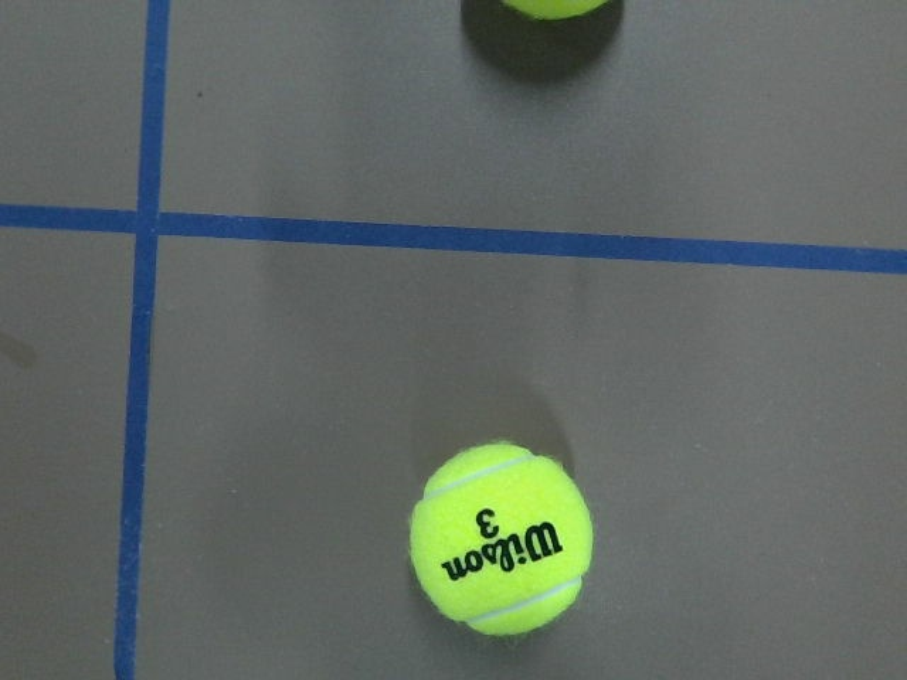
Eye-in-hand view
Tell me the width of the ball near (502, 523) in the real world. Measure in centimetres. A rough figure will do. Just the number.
6

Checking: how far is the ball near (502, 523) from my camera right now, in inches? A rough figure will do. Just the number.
8

